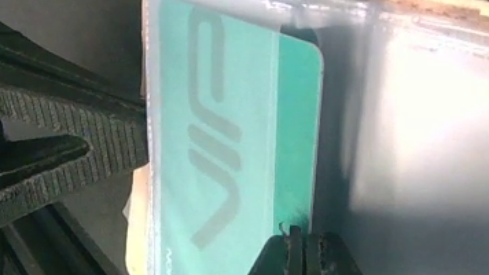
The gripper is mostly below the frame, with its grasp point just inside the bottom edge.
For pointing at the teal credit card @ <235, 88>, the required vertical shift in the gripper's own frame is up.
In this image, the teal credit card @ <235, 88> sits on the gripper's left.
